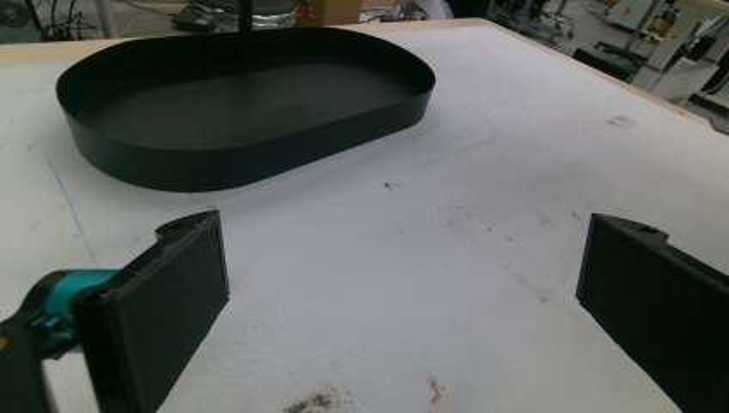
The scene depth at the black oval tray at x=239, y=110 is 299 mm.
Of the spot at x=21, y=193 and the spot at x=191, y=57, nearest the camera position is the spot at x=21, y=193.
In this photo, of the spot at x=296, y=171 and the spot at x=702, y=54, the one closer to the camera is the spot at x=296, y=171.
Along the camera's viewing axis, the spot at x=222, y=74 is 332 mm out.
As the crow flies, the spot at x=222, y=74 to the black oval tray at x=239, y=110 is 60 mm.
The range from the camera to the spot at x=649, y=219 is 305 mm.
